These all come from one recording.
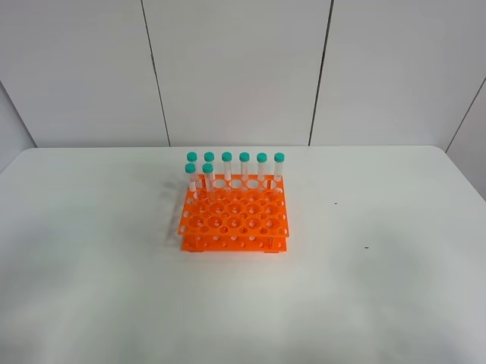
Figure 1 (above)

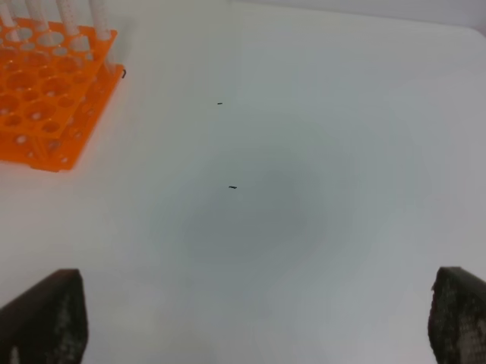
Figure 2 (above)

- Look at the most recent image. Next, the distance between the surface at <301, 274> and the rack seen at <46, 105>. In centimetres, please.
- 28.9 cm
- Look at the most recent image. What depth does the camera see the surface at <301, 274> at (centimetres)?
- 40.4 cm
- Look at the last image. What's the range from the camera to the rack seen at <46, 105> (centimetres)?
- 44.8 cm
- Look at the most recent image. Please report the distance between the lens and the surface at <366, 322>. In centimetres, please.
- 38.0 cm
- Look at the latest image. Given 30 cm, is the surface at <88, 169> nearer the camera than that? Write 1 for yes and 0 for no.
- 0
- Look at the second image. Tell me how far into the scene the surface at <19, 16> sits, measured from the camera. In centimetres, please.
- 50.8 cm
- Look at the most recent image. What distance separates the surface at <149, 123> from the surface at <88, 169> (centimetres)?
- 8.7 cm
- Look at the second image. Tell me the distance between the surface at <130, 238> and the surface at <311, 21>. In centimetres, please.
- 41.9 cm
